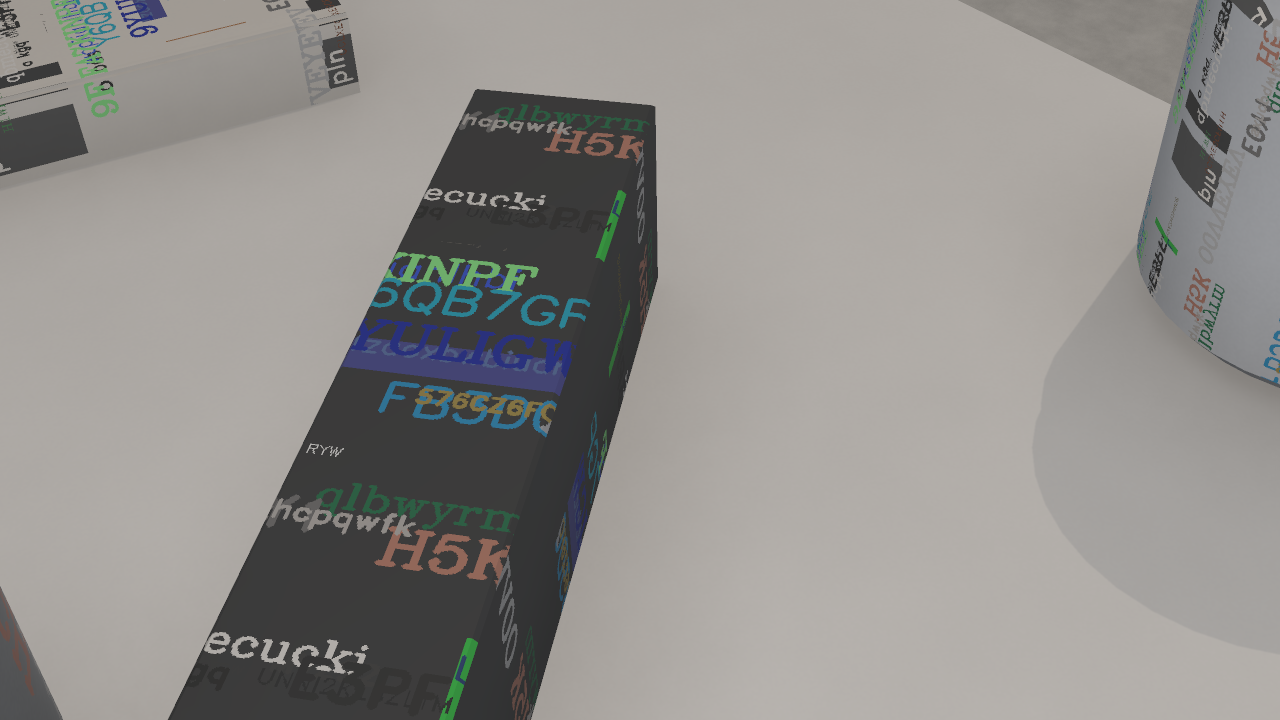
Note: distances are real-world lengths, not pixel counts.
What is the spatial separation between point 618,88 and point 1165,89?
1.639 meters

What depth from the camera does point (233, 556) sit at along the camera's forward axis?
0.290m

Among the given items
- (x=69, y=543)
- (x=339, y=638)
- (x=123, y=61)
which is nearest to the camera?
(x=339, y=638)

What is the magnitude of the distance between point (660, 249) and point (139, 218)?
124 mm

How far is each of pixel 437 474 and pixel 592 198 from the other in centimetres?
7.4

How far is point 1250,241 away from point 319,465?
180 millimetres

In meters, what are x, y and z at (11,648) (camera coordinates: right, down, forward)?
(-0.088, 0.040, 0.217)

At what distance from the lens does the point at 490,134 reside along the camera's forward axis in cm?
30.7

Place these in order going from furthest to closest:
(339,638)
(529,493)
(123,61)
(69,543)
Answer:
(123,61) → (69,543) → (529,493) → (339,638)

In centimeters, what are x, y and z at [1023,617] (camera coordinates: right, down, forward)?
(6.8, 4.6, 27.6)

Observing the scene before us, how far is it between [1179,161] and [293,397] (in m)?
0.186

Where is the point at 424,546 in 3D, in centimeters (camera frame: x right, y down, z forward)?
(-3.2, 2.8, 22.9)

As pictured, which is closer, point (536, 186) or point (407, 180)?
point (536, 186)

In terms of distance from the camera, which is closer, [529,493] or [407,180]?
[529,493]

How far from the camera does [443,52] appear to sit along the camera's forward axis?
0.418 meters

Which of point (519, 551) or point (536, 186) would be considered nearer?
point (519, 551)

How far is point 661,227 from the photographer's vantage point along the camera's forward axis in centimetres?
36.0

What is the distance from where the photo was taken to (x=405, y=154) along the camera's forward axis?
38.4cm

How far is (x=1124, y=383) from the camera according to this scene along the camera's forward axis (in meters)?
0.319

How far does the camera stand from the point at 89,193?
14.74 inches

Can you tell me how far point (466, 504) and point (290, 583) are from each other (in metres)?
0.029

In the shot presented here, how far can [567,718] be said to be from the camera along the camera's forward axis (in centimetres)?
26.2

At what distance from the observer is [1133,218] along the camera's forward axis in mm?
360
